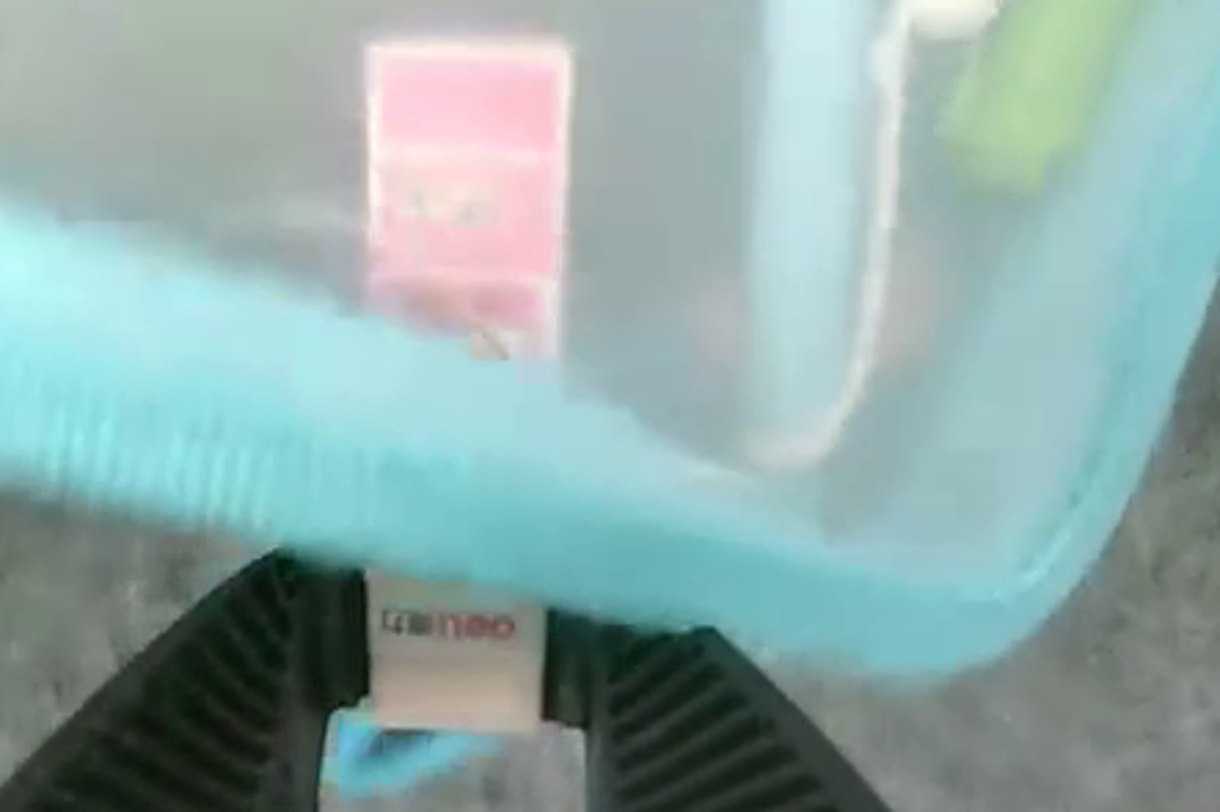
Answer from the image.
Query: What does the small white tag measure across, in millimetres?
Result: 17
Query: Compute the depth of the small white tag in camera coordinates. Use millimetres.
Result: 121
